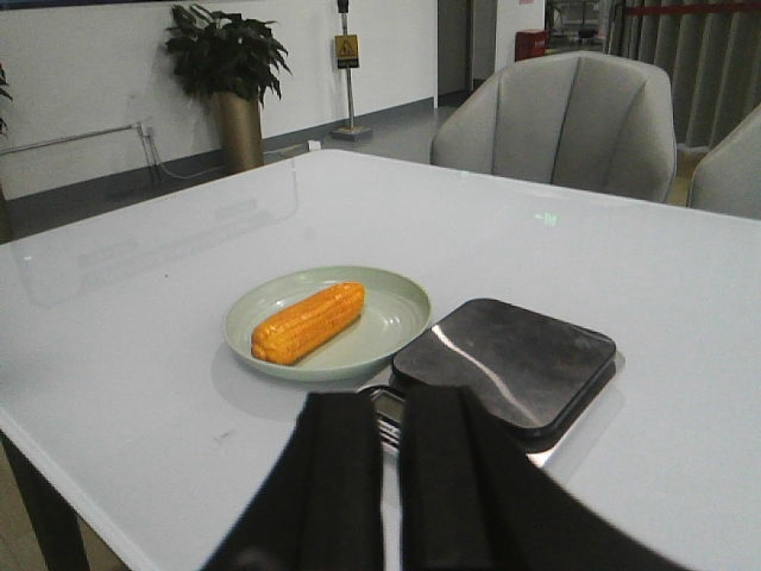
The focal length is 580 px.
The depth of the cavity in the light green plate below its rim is 0.021 meters.
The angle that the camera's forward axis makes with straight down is 63 deg.
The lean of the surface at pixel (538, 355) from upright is 90 deg.
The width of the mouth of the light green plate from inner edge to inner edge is 0.192 meters.
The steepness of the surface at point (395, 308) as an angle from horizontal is 10 deg.
